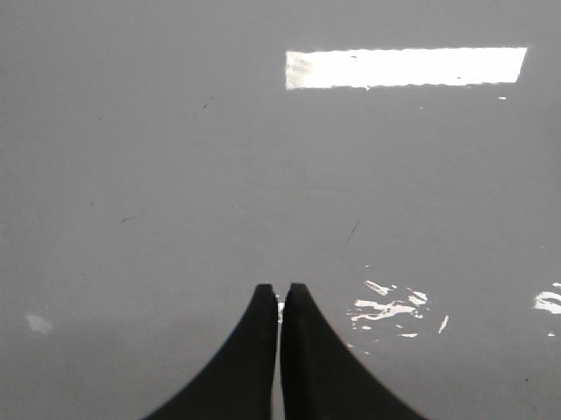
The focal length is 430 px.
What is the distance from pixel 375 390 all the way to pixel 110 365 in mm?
150

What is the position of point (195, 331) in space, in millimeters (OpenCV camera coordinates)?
(-37, 61, 190)

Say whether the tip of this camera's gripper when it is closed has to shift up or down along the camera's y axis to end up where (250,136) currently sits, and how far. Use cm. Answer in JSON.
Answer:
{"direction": "up", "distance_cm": 6.1}

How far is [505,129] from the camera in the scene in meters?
0.227

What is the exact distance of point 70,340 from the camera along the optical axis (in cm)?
18.6

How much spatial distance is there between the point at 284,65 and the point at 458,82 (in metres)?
0.094

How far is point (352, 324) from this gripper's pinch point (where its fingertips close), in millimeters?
89

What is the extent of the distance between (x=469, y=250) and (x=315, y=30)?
13.9 cm

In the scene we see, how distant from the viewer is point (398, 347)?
0.633 ft

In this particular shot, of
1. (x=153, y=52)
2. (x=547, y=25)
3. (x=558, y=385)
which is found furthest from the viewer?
(x=547, y=25)

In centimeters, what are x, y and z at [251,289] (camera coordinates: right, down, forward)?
(-1.4, 4.4, 19.8)

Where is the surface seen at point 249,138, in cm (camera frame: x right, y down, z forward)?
(-1.6, -2.7, 21.6)

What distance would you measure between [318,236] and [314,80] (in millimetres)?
83

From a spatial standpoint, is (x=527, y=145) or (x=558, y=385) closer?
(x=558, y=385)

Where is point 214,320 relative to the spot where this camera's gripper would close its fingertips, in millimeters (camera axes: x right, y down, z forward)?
(-29, 24, 75)

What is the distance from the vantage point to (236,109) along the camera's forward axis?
0.722ft

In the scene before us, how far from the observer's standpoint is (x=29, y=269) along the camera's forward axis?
0.192 meters

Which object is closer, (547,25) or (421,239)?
(421,239)

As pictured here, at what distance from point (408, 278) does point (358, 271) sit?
23mm

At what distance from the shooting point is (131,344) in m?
0.187

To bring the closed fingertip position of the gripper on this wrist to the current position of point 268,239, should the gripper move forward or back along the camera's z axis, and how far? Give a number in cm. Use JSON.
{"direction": "forward", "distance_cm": 8.7}

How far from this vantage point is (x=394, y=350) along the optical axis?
193mm

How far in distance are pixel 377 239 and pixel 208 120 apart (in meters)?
0.102

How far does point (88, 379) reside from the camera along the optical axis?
0.182 metres

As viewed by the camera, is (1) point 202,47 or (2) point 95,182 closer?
(2) point 95,182

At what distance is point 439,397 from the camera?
0.188m

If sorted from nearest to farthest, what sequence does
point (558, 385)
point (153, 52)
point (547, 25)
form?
point (558, 385) < point (153, 52) < point (547, 25)
